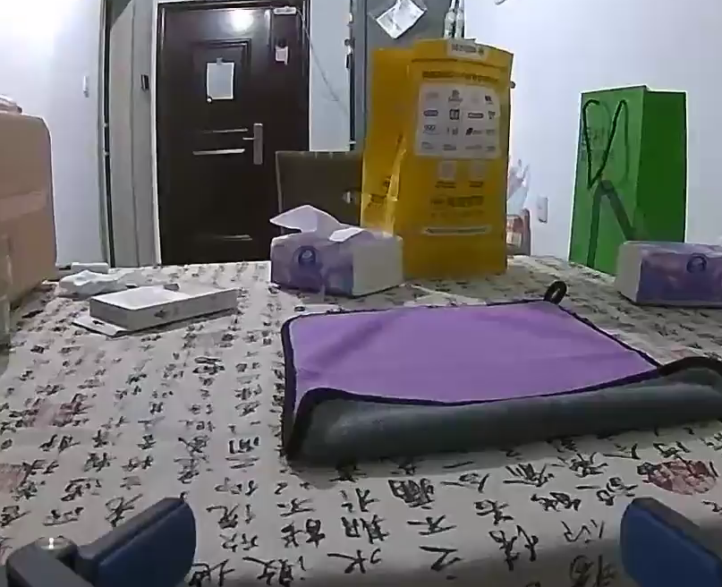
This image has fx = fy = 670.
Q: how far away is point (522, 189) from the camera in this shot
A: 2427mm
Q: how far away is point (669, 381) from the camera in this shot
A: 408mm
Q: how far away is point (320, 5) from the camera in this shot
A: 4705mm
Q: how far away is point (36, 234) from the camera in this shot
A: 788mm
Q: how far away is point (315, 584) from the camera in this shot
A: 248mm
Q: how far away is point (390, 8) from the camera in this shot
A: 3237mm
